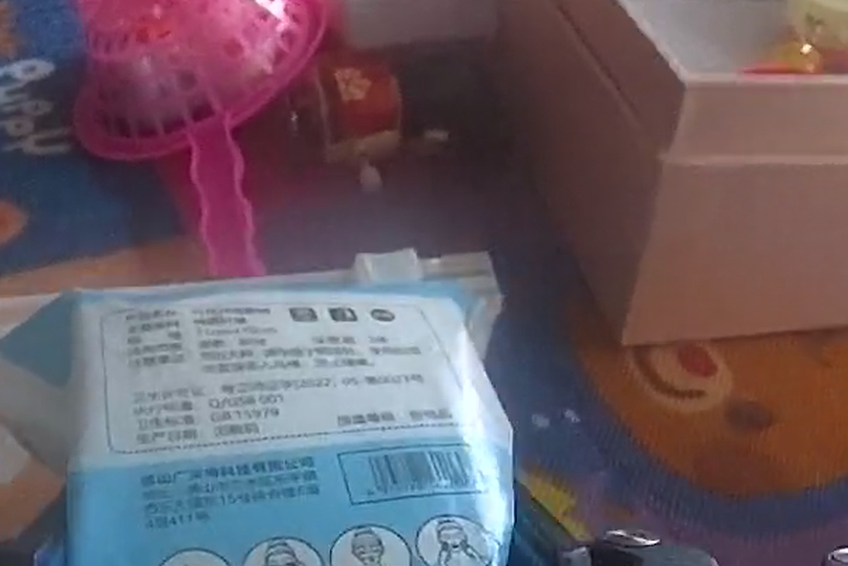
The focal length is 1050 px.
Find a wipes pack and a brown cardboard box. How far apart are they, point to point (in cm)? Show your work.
Wipes pack: at (287, 465), depth ≈ 12.6 cm
Brown cardboard box: at (716, 200), depth ≈ 21.0 cm
Gap in the image plane ≈ 9.8 cm
Depth gap = 21.0 - 12.6 = 8.4 cm
Straight-line distance = √(gap in the image plane² + depth gap²) = √(9.8² + 8.4²) = 12.9 cm
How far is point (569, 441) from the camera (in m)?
0.212
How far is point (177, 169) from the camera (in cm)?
29.8
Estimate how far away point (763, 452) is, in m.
0.207
